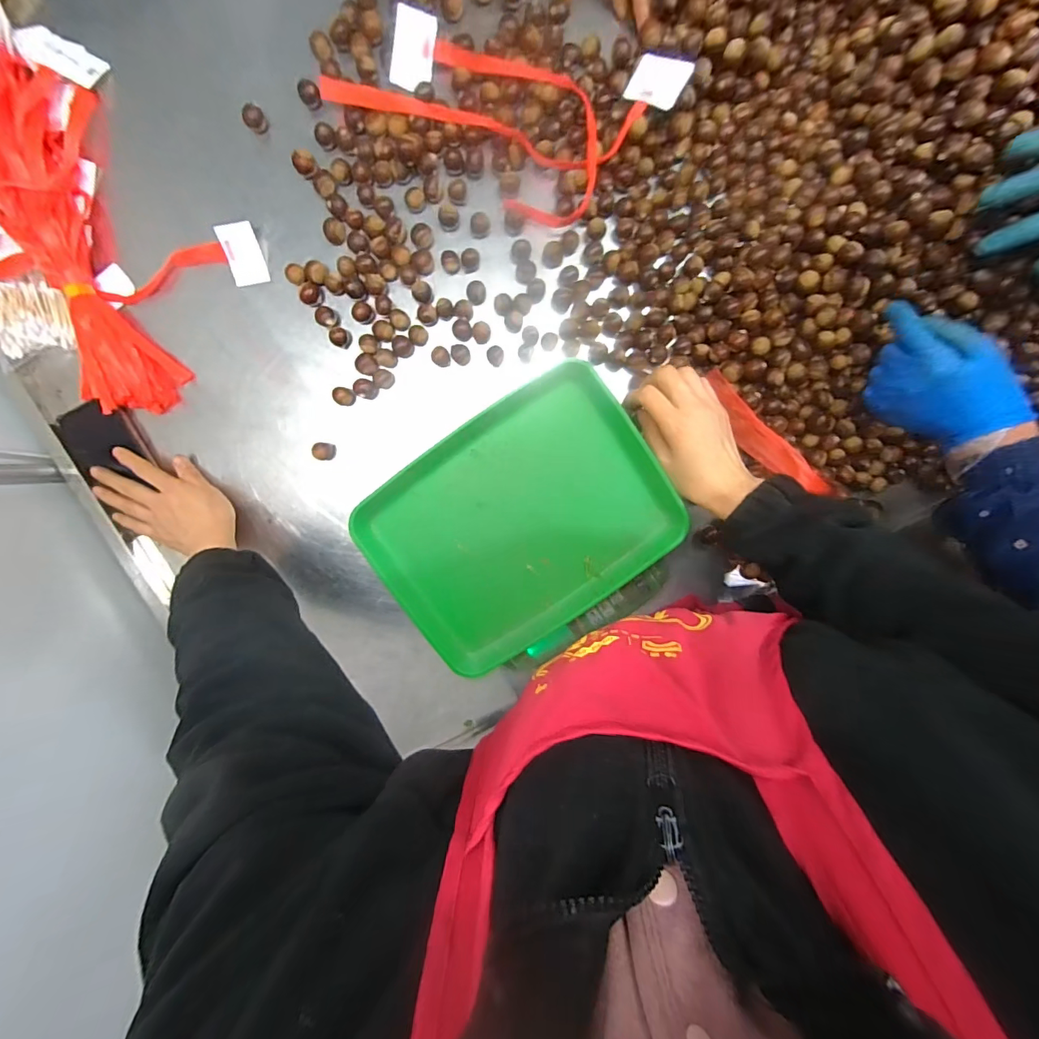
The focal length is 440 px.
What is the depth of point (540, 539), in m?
0.446
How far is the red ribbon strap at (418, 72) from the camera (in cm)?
48.3
